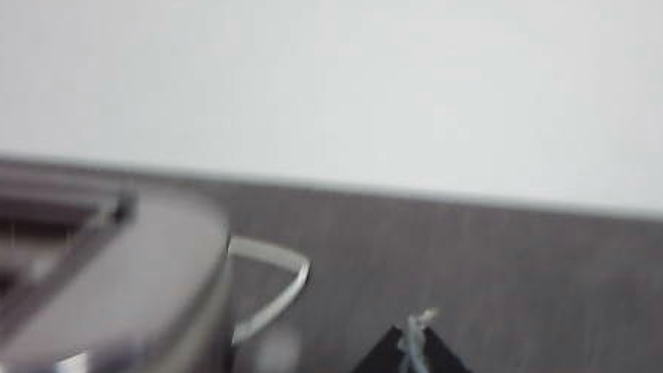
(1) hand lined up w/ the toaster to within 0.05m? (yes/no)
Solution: No
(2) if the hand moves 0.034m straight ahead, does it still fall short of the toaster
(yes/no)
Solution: Yes
